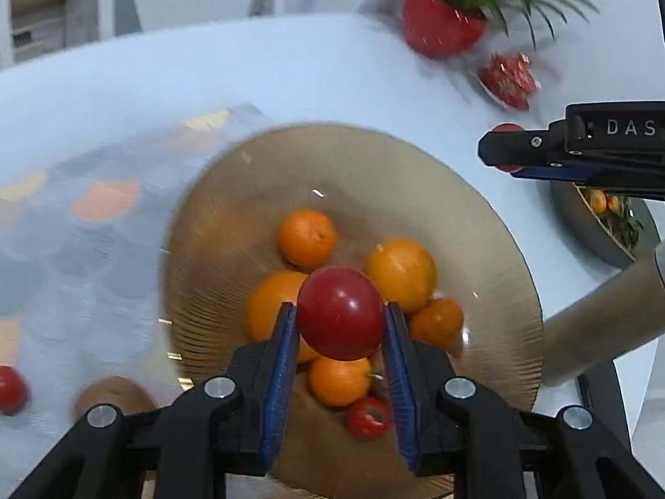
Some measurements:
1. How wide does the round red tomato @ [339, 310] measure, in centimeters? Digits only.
2.6
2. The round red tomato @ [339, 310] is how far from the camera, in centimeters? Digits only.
11.0
